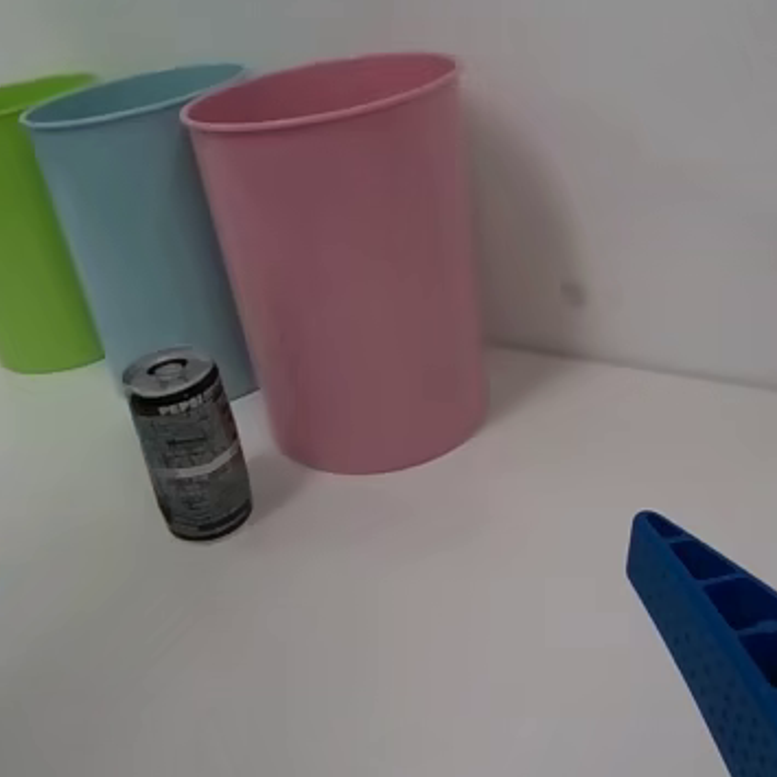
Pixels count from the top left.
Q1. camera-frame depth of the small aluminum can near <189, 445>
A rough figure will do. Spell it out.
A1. forty-seven centimetres

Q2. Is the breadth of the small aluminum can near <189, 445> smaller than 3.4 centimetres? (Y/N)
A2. N

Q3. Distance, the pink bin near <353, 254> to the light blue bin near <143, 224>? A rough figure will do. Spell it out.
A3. seventeen centimetres

